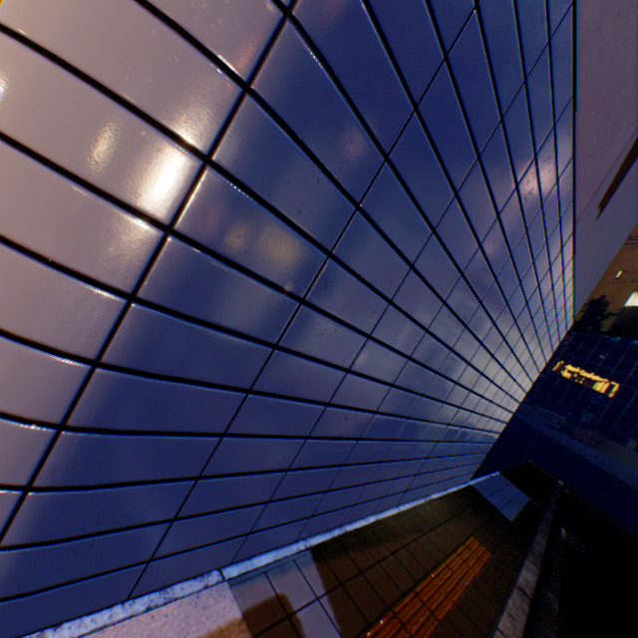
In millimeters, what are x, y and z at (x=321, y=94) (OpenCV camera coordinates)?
(10, -877, 1244)

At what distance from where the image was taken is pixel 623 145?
13.4ft

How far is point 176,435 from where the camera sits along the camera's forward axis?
151 centimetres

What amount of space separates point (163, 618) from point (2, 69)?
2.62 meters

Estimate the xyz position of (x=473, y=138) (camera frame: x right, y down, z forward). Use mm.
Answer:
(956, -1123, 1979)

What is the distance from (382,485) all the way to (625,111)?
507 centimetres

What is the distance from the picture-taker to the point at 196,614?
194cm

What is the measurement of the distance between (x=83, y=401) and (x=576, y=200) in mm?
5090

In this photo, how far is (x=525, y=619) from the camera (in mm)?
3771

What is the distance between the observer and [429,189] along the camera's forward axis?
1.92 m

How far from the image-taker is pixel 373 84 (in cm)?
137

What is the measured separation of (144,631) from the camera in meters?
1.73

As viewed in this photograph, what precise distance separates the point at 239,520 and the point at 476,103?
3.01m

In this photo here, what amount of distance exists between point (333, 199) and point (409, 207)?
1.98 feet

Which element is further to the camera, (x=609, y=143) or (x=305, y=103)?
(x=609, y=143)

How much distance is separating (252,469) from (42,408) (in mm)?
1212

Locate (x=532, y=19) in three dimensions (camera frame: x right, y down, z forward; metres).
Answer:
(1.24, -1.74, 1.86)

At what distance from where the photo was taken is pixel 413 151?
1697 millimetres

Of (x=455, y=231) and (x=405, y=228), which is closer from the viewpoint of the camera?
(x=405, y=228)

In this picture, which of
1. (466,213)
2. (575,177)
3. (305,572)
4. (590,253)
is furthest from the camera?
(590,253)

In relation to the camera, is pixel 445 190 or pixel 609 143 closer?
pixel 445 190

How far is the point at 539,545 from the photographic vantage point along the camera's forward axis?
249 inches

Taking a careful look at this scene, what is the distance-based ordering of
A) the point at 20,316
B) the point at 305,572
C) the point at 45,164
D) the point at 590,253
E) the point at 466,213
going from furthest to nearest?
the point at 590,253
the point at 305,572
the point at 466,213
the point at 20,316
the point at 45,164
